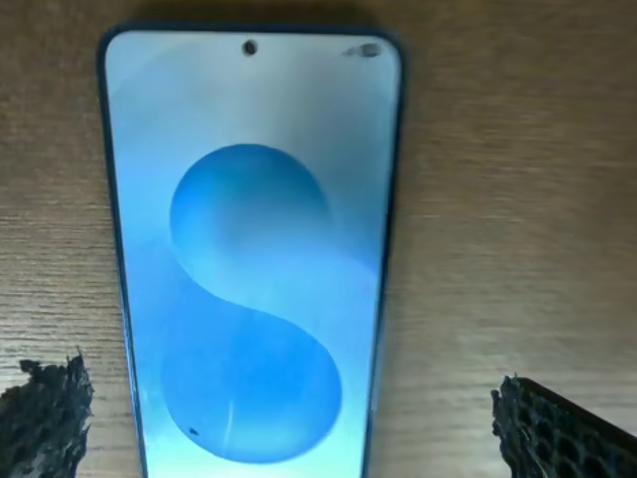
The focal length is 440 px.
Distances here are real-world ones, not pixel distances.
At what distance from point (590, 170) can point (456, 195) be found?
37mm

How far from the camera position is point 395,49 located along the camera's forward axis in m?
0.107

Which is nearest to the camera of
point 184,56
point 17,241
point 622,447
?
point 622,447

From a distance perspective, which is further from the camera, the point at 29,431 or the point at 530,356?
the point at 530,356

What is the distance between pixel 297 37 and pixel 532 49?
0.062m

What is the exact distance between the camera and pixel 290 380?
135mm

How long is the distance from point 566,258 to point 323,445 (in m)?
0.096

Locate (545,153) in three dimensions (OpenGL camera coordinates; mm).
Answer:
(62, 24, -124)

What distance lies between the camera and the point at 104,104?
0.109 m

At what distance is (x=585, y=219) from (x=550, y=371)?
51 millimetres

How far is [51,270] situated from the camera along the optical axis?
0.131m

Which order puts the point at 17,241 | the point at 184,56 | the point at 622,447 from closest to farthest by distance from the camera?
1. the point at 622,447
2. the point at 184,56
3. the point at 17,241

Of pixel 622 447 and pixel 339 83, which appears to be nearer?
pixel 622 447

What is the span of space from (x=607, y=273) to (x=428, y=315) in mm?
55

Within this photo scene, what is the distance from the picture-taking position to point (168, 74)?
106 mm

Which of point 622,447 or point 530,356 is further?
point 530,356

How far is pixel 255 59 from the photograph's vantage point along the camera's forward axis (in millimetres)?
105

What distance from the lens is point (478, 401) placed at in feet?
0.486

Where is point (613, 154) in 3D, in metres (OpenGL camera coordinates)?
(0.081, 0.023, -0.125)

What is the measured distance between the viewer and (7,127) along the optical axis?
0.387 ft

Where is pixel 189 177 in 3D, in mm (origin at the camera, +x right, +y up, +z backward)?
(-34, 16, -114)

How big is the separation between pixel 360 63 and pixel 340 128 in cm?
1.6

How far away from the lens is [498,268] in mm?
134
